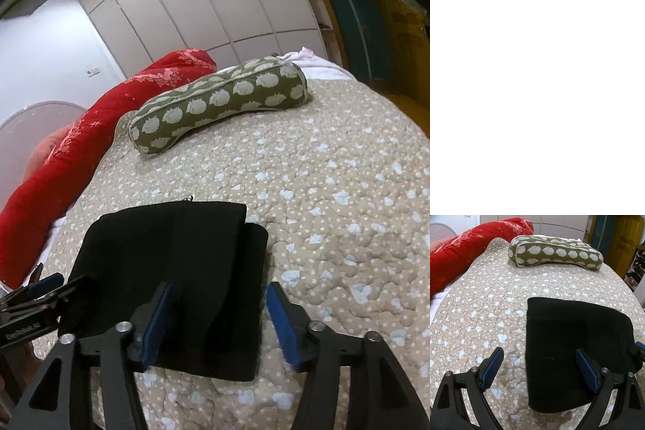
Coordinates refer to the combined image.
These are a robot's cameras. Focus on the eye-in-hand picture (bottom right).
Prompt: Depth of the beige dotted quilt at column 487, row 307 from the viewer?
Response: The beige dotted quilt at column 487, row 307 sits about 21.1 cm away.

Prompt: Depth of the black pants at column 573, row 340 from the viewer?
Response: The black pants at column 573, row 340 sits about 12.2 cm away.

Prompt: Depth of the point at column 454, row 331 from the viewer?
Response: The point at column 454, row 331 sits about 17.3 cm away.

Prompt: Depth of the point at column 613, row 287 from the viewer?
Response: The point at column 613, row 287 sits about 31.5 cm away.

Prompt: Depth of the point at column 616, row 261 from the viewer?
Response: The point at column 616, row 261 sits about 179.7 cm away.

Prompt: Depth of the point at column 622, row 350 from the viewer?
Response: The point at column 622, row 350 sits about 11.8 cm away.

